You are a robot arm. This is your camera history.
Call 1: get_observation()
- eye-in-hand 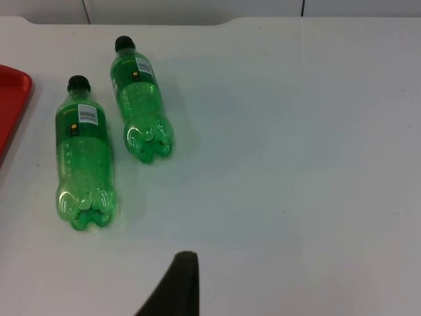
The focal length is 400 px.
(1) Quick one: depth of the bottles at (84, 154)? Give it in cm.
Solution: 45.4
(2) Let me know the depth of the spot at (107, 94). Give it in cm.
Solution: 60.8
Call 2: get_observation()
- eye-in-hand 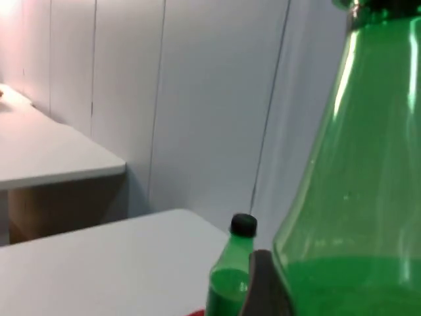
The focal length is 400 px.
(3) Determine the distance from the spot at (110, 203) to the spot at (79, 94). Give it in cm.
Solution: 43.3
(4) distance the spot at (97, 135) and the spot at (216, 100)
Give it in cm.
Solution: 65.2
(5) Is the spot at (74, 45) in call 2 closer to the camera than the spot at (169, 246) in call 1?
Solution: No
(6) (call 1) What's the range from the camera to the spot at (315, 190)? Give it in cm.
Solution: 47.9
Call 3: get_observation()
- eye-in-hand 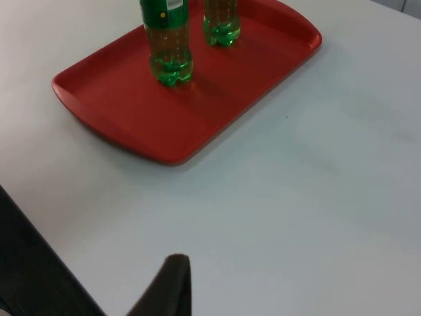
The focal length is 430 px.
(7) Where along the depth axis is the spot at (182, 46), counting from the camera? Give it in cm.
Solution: 58.8
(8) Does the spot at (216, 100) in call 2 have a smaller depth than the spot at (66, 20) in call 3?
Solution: No
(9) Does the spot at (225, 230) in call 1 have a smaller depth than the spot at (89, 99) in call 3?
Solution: Yes
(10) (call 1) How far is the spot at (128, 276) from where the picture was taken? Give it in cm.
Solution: 41.9
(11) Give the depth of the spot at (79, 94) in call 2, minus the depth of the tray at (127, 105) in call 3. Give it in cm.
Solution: 87.9
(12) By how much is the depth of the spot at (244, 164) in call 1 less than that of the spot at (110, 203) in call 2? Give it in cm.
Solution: 83.6
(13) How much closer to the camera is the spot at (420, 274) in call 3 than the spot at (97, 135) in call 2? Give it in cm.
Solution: 98.4
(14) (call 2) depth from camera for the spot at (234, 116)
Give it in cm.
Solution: 84.7
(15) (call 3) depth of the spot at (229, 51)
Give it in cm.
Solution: 67.5
